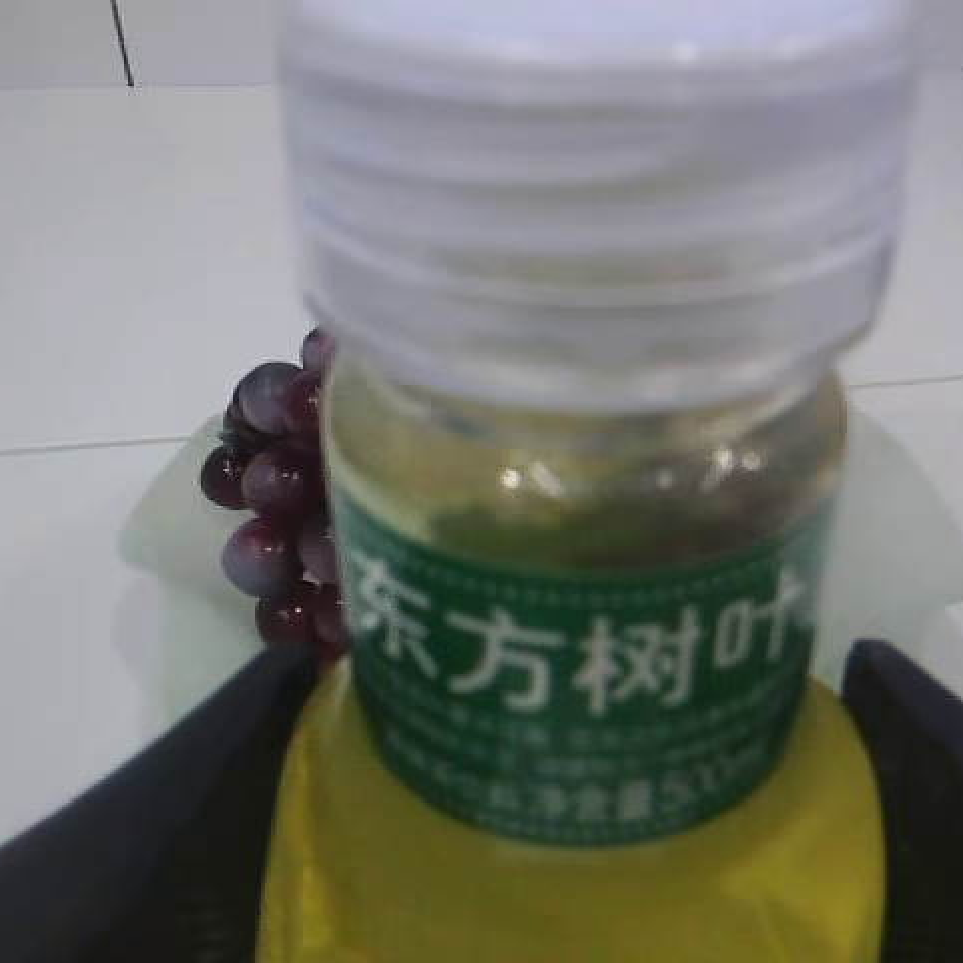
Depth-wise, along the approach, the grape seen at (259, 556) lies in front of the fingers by 106 mm.
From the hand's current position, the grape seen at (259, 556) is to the left.
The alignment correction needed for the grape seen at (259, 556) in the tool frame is 74 mm to the left and 34 mm down.
